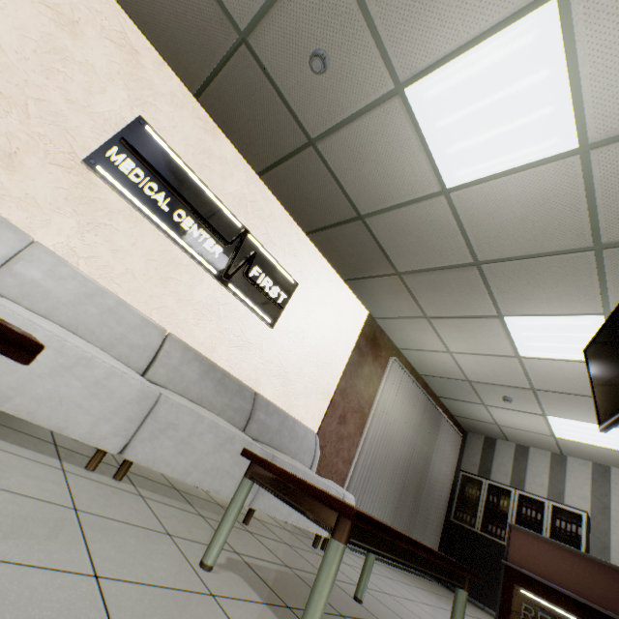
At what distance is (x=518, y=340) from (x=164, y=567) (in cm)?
463

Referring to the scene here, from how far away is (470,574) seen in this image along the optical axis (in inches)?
72.6

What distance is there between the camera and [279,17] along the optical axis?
2.40m

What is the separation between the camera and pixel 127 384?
2.04 meters

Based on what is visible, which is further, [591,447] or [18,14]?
[591,447]

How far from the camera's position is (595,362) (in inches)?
119

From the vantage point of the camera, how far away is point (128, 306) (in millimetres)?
2730

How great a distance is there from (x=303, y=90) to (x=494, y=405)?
251 inches

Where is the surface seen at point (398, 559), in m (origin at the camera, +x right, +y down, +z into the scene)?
(0.42, 1.16, 1.44)

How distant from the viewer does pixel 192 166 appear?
3334 mm

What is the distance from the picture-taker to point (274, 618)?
4.44 ft

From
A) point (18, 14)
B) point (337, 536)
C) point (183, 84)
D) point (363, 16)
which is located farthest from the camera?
point (183, 84)

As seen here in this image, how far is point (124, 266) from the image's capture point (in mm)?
2859

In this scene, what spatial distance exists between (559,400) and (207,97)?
6.58 meters

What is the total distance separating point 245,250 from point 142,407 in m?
2.12

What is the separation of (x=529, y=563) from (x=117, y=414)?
4750 millimetres

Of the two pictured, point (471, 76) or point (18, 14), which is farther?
point (18, 14)

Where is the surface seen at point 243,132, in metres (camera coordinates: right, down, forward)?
(-0.74, -1.96, 3.45)

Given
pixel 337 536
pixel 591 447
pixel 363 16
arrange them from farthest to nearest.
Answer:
1. pixel 591 447
2. pixel 363 16
3. pixel 337 536

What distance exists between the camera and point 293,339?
4223 mm

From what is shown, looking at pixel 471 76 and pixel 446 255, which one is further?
pixel 446 255

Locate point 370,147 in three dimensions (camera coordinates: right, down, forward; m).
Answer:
(0.58, -1.54, 2.93)

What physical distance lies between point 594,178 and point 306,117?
2438mm
